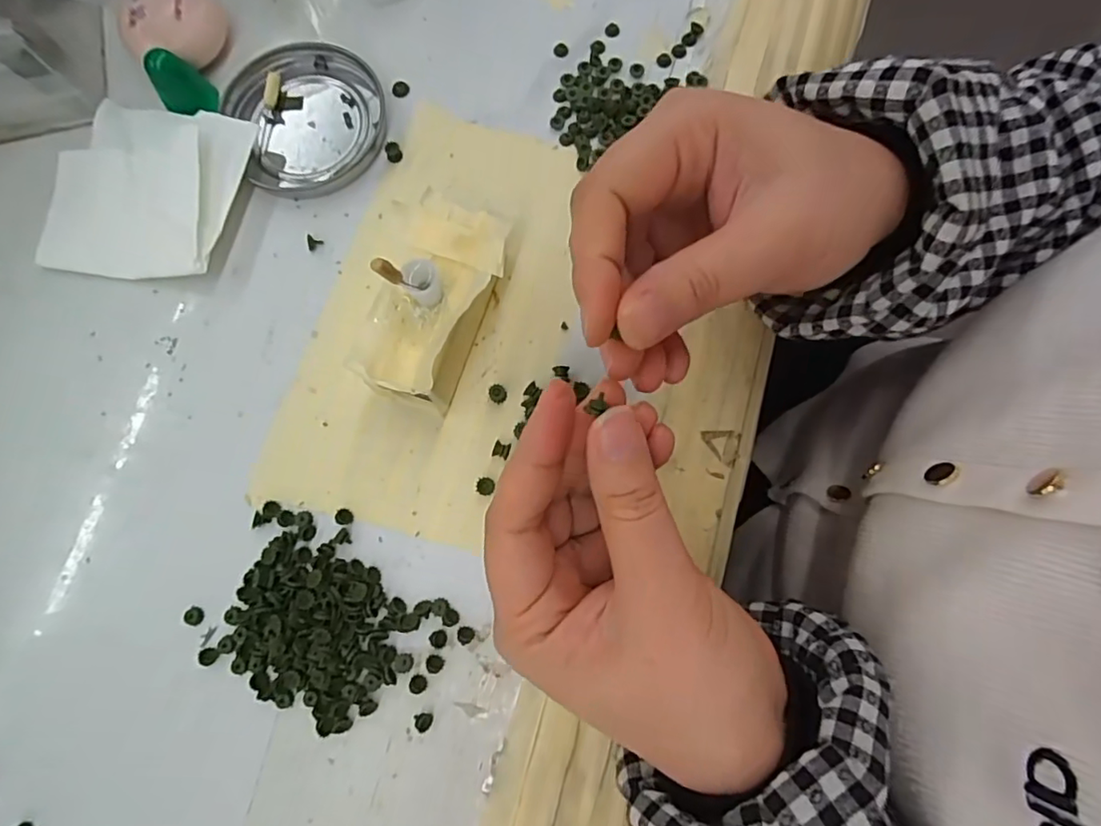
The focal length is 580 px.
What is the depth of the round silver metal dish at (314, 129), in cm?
28.1
